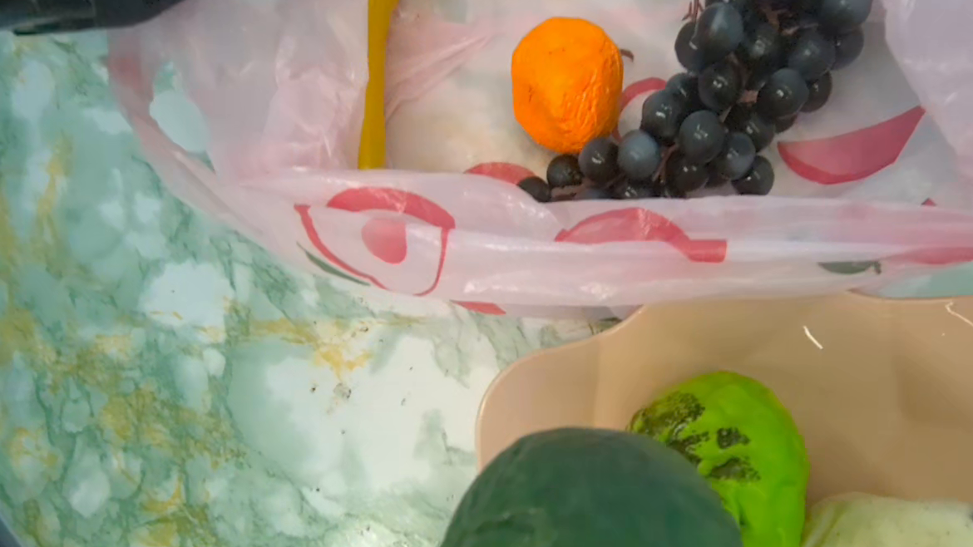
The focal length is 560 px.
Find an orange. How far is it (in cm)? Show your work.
Pixel: (568, 59)
Opposite edges: (512, 85), (621, 85)
Span in pixels = 621 − 512 = 109 px
Actual span ≈ 4.6 cm
Depth = focal length × actual span ÷ span in pixels = 560 × 4.6 ÷ 109 = 23.6 cm
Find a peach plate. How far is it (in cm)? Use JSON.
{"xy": [917, 387], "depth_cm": 21.1}
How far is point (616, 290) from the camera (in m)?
0.19
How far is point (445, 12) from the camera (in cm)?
29.8
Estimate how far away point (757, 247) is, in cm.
17.6
